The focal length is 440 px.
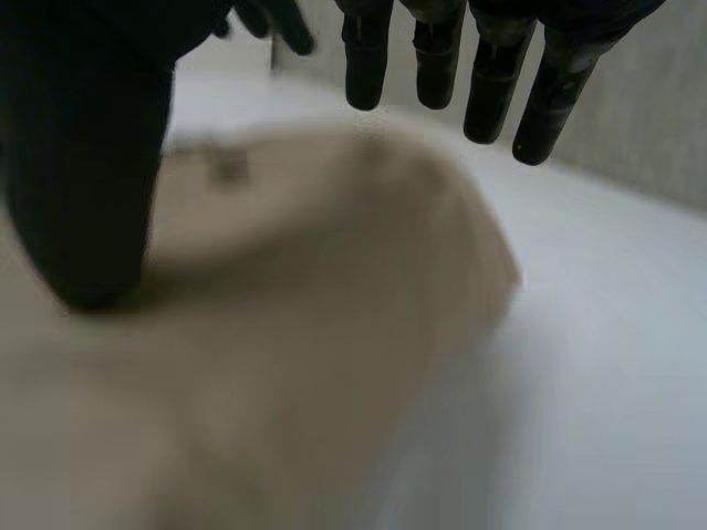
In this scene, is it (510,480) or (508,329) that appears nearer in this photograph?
(510,480)

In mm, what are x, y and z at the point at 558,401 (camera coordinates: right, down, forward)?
(136, 91, 291)

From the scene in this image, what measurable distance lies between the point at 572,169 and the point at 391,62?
0.332 m

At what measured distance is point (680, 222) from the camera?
0.488m

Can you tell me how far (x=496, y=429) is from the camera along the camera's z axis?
10.74 inches

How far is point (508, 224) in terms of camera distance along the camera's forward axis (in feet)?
1.521

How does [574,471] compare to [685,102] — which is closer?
[574,471]

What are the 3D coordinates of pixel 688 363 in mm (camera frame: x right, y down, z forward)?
(248, 73, 323)

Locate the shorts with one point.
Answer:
(274,352)

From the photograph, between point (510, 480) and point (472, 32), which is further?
point (472, 32)

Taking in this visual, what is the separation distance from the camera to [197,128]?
60.1 centimetres

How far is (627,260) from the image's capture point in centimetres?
42.5

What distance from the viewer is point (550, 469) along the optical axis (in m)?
0.254

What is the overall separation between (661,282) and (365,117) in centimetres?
45.8

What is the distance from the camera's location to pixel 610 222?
47.8cm

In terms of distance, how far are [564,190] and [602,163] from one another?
0.245 ft

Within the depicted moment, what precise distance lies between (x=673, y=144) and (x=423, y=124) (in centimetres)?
32.3

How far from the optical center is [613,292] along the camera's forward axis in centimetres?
38.5
